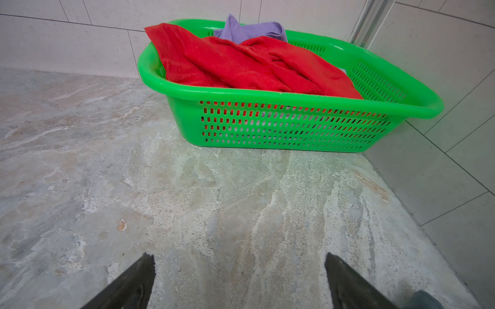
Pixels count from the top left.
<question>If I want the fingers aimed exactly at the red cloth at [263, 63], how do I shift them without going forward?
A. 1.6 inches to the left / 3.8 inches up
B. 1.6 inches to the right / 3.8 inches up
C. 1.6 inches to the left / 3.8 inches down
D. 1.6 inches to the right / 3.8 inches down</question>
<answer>B</answer>
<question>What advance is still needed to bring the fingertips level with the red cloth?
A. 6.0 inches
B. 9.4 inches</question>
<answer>B</answer>
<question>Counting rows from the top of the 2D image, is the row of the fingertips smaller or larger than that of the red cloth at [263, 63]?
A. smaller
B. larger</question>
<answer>B</answer>
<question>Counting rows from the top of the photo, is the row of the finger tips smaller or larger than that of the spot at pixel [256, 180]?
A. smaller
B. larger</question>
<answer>B</answer>
